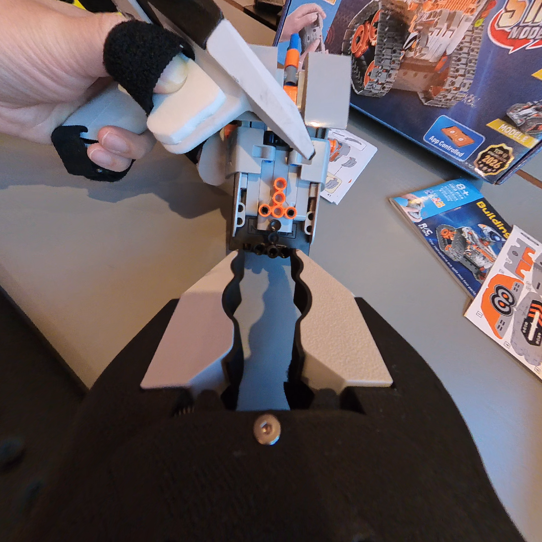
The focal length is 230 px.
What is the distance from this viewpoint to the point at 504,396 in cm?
16.8

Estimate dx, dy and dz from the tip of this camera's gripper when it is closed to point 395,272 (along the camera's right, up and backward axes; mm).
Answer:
(113, -15, -50)

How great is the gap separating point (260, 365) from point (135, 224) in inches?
5.69

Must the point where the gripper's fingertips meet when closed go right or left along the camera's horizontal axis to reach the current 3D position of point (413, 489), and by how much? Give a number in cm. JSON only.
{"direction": "right", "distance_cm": 2.8}

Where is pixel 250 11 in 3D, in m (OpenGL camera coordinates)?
(-0.038, 0.481, -0.421)

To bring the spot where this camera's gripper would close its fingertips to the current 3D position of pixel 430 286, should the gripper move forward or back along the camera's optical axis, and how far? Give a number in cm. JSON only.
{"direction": "forward", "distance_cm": 5.0}

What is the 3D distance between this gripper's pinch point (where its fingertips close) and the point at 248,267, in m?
0.034

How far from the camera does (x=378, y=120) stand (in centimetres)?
27.9

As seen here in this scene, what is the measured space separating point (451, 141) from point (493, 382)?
0.806 feet

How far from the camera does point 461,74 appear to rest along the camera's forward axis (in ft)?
0.750

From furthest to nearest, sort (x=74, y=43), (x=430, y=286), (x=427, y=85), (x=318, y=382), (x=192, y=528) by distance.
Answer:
1. (x=427, y=85)
2. (x=430, y=286)
3. (x=74, y=43)
4. (x=318, y=382)
5. (x=192, y=528)

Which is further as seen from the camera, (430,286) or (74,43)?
(430,286)

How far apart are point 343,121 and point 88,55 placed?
0.402 feet

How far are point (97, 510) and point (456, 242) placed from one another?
0.299 m

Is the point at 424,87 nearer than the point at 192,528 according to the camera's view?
No

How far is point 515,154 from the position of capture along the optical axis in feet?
0.772

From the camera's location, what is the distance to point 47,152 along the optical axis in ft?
0.648

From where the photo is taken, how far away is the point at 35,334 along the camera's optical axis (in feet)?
0.425

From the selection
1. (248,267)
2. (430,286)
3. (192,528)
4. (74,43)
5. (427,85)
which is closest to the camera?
(192,528)

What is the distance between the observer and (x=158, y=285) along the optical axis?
0.531 feet

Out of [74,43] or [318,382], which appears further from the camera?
[74,43]

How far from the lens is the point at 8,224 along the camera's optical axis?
16.3cm

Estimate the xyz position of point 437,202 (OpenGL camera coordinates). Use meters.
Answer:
(0.184, 0.075, -0.251)

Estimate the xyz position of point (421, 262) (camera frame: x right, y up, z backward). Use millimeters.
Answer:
(141, 8, -214)

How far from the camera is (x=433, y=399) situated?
59mm

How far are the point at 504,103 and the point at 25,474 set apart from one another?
435mm

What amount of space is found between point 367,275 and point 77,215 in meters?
0.239
